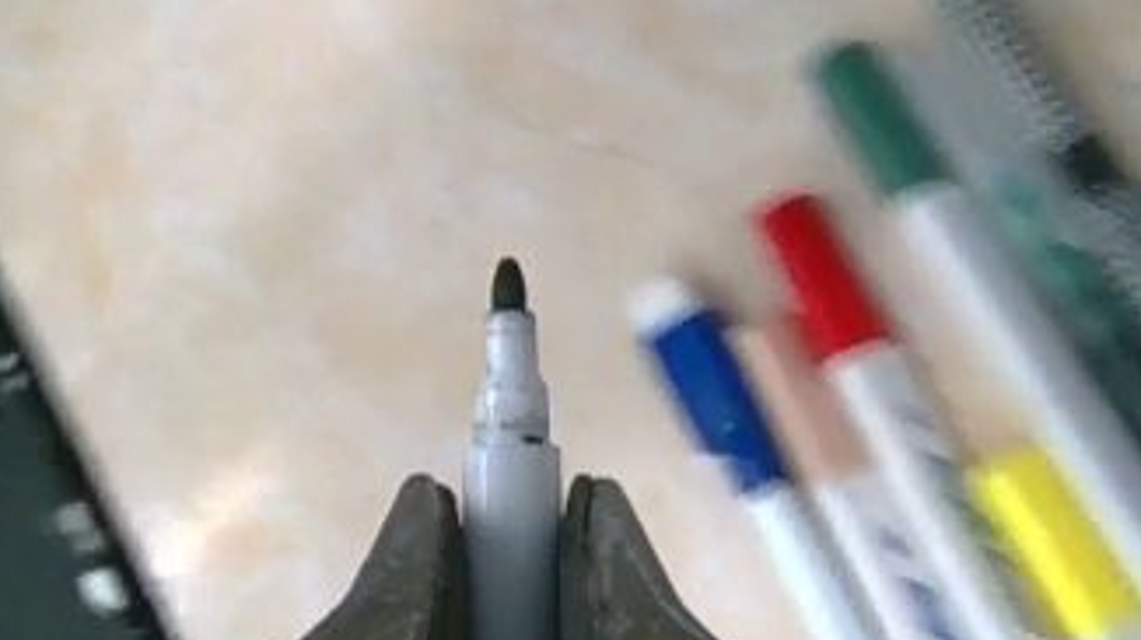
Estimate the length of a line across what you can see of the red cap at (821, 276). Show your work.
Physical size ≈ 2.8 cm
Endpoints: (789, 198), (851, 346)
Size in pixels = √((851 - 789)² + (346 - 198)²) = 160 px
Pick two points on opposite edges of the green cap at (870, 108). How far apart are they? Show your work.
Physical size ≈ 2.8 cm
Endpoints: (837, 45), (913, 187)
Size in pixels = √((913 - 837)² + (187 - 45)²) = 161 px
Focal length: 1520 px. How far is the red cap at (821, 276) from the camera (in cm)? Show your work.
Distance from the camera = focal length × physical size / size in pixels = 1520 × 2.8 / 160 = 26.6 cm
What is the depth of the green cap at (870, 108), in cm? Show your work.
Distance from the camera = focal length × physical size / size in pixels = 1520 × 2.8 / 161 = 26.4 cm
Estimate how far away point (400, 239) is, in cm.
31.2
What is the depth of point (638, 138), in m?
0.284
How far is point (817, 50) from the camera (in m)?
0.266
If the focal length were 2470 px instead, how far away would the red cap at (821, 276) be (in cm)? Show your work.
Distance from the camera = focal length × physical size / size in pixels = 2470 × 2.8 / 160 = 43.2 cm
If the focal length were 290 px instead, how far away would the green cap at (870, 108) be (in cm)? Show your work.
Distance from the camera = focal length × physical size / size in pixels = 290 × 2.8 / 161 = 5.0 cm
